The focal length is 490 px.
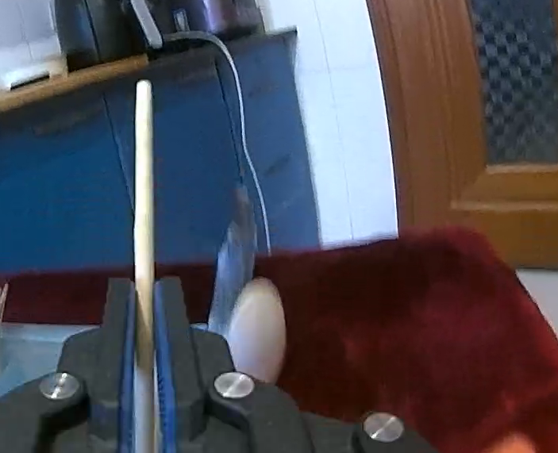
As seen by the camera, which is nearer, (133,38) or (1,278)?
(1,278)

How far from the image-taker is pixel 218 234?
1237 mm

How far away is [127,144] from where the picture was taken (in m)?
0.946

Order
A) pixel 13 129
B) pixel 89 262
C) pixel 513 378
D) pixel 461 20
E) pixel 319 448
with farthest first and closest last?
pixel 461 20 → pixel 89 262 → pixel 13 129 → pixel 513 378 → pixel 319 448

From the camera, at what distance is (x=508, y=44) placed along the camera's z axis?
1164 millimetres

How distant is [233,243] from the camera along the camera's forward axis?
187 millimetres

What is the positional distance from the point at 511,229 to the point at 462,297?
3.689 feet

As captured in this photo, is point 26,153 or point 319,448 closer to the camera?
point 319,448

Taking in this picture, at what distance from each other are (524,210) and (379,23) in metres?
0.681

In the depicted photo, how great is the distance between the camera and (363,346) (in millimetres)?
347

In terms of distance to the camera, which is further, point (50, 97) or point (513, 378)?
point (50, 97)

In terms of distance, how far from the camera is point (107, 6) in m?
1.079

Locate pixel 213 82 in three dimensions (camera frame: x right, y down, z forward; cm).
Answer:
(-15.7, -36.0, 117.3)

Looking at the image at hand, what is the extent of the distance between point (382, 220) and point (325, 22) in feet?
2.155

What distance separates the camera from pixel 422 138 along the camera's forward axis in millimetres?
1394

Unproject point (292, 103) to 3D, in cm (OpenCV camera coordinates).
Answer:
(5.1, -38.4, 151.7)

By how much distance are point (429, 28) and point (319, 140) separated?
1.740ft

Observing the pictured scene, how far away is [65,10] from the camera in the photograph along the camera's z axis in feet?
3.611

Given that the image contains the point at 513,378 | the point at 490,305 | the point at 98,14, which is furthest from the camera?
the point at 98,14

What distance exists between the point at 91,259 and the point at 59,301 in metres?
0.450

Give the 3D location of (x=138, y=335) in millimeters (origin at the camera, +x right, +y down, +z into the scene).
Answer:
(-31, 26, 107)

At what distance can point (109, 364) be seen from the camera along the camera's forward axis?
3.25 inches

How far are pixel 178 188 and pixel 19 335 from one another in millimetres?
898
